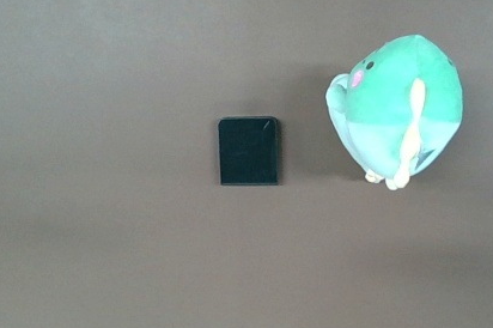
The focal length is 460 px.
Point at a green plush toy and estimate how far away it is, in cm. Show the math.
Position in the image: (395, 108)
Edge pixels: (366, 57), (435, 159)
Size in pixels = √((435 − 366)² + (159 − 57)²) = 123 px
Real size ≈ 10.6 cm
Depth = focal length × real size / size in pixels = 460 × 10.6 / 123 = 39.6 cm
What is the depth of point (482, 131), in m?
0.555
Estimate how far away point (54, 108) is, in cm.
57.6
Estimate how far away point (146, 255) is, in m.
0.616
